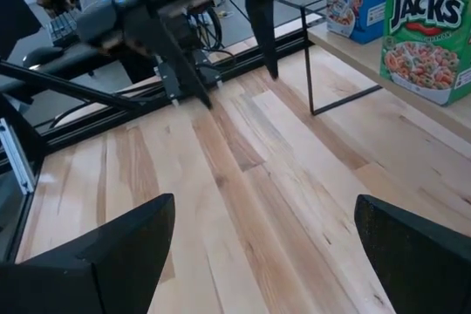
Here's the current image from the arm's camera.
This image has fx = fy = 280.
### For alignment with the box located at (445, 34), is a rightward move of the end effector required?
Yes

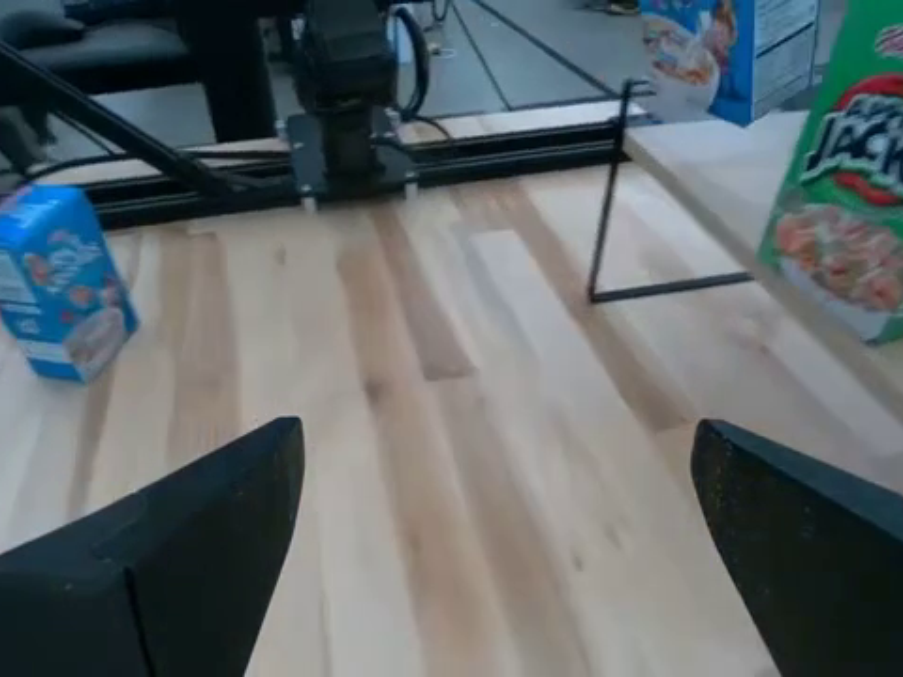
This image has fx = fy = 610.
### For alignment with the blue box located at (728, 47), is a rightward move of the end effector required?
Yes

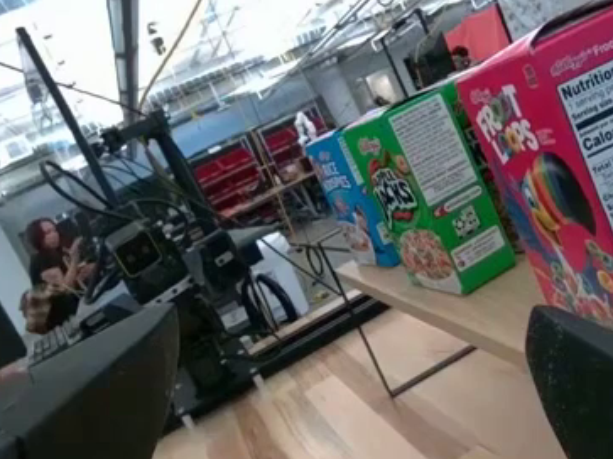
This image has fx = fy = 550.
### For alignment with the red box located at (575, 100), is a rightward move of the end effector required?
Yes

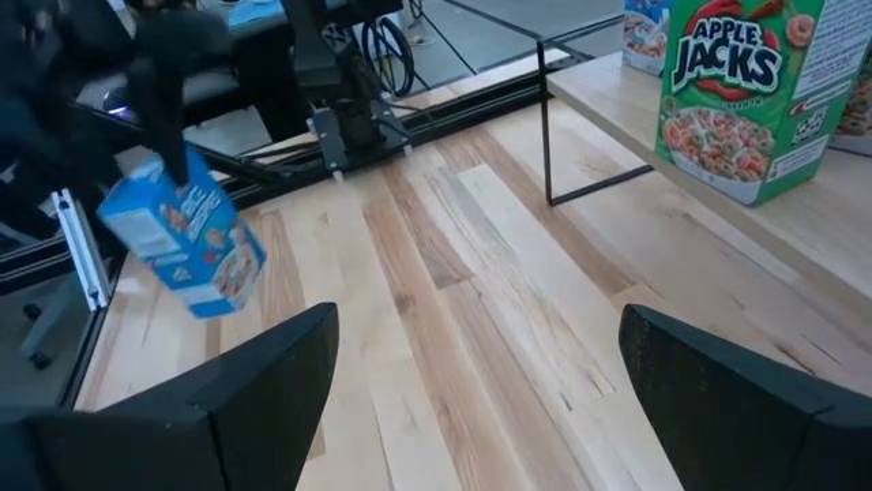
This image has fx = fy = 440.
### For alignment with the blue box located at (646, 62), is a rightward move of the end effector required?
Yes

